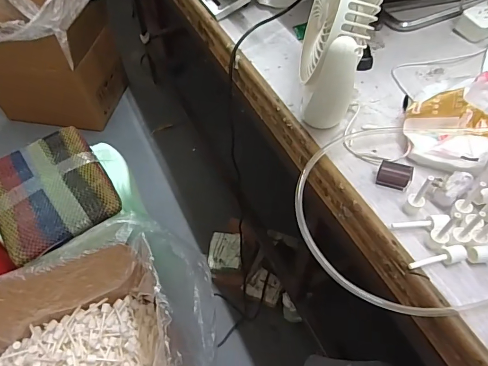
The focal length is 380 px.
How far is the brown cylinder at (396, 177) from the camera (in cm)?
48.8
